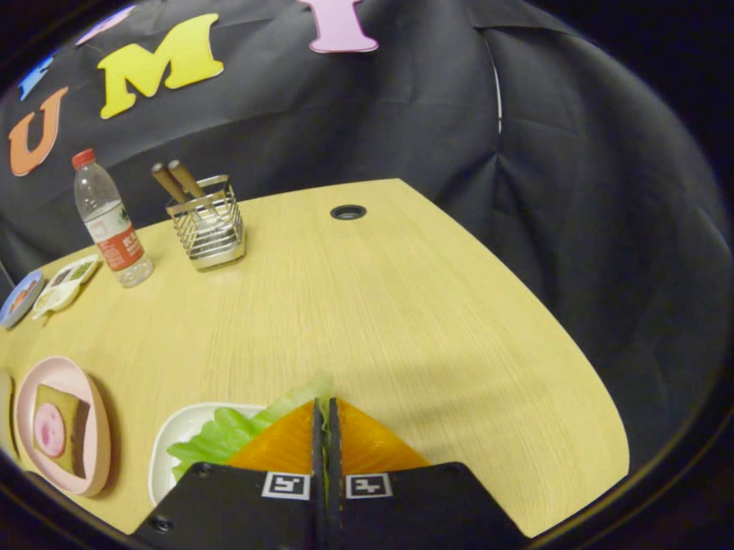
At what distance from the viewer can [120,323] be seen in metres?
0.233

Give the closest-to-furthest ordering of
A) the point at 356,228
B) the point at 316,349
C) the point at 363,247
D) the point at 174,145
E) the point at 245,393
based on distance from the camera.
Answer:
the point at 245,393
the point at 316,349
the point at 363,247
the point at 356,228
the point at 174,145

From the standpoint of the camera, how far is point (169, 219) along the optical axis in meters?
0.567

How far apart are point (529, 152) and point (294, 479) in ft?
2.427

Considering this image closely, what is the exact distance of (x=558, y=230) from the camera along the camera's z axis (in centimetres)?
50.6

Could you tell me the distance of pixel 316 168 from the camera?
2.055 ft

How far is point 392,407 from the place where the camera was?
166 mm

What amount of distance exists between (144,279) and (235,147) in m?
0.425

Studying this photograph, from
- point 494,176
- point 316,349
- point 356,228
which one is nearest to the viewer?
point 316,349

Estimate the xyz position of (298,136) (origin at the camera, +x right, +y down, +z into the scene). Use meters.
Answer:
(-0.155, -0.387, 0.556)

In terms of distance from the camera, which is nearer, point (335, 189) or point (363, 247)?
point (363, 247)

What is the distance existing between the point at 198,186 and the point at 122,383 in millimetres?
258

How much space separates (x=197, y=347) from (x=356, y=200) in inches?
14.55

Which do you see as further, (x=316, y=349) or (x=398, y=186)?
(x=398, y=186)

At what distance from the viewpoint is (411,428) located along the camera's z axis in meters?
0.151

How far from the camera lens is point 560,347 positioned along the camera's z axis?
7.44 inches

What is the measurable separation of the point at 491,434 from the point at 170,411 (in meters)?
0.250

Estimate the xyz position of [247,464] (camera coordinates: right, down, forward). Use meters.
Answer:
(-0.040, 0.078, 0.065)

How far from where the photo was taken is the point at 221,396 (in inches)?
6.71

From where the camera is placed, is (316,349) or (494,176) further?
(494,176)

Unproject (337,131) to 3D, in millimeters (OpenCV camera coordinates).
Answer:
(-61, -407, 573)

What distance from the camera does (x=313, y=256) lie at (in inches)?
12.78

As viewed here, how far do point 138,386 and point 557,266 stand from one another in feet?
2.592
